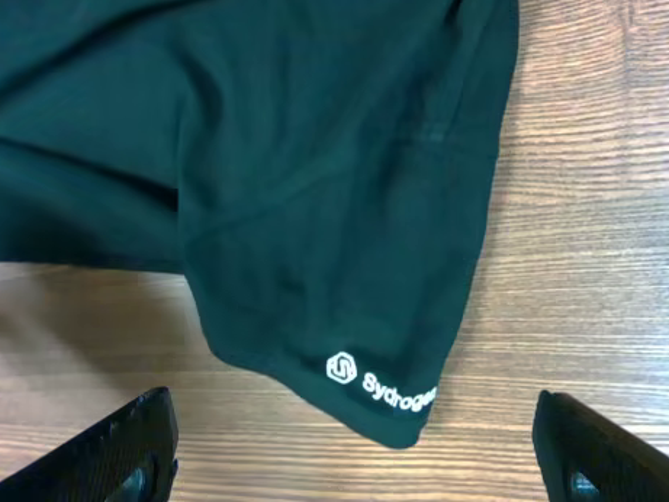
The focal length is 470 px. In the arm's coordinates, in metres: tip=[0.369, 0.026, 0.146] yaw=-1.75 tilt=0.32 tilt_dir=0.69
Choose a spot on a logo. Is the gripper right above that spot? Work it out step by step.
Logo: at (343, 366)
Where the gripper would land: (442, 244)
Error right in the image ≈ -0.053 m
Error up in the image ≈ -0.075 m
Image right, in the arm's axes = (cos(yaw), sin(yaw)) = (cos(-1.75), sin(-1.75)) = (-0.178, -0.984)
Image up, in the arm's axes = (-sin(yaw), cos(yaw)) = (0.984, -0.178)
Move = error right × image right + error up × image up = -0.053 × (-0.178, -0.984) + (-0.075) × (0.984, -0.178) = (-0.064, 0.066) m
Goal = tip + move = (0.369, 0.026) + (-0.064, 0.066) = (0.305, 0.092) m
Distance to move = √((-0.064)² + 0.066²) = 0.092 m
Lined up (within 0.02 m)? 0.092 ≥ 0.02, so no
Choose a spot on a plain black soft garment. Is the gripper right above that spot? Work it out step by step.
Plain black soft garment: at (227, 132)
Where the gripper would land: (442, 244)
Error right in the image ≈ -0.122 m
Error up in the image ≈ 0.056 m
Image right, in the arm's axes = (cos(yaw), sin(yaw)) = (cos(-1.75), sin(-1.75)) = (-0.178, -0.984)
Image up, in the arm's axes = (-sin(yaw), cos(yaw)) = (0.984, -0.178)
Move = error right × image right + error up × image up = -0.122 × (-0.178, -0.984) + 0.056 × (0.984, -0.178) = (0.077, 0.110) m
Goal = tip + move = (0.369, 0.026) + (0.077, 0.110) = (0.446, 0.136) m
Distance to move = √(0.077² + 0.110²) = 0.134 m
Lined up (within 0.02 m)? 0.134 ≥ 0.02, so no
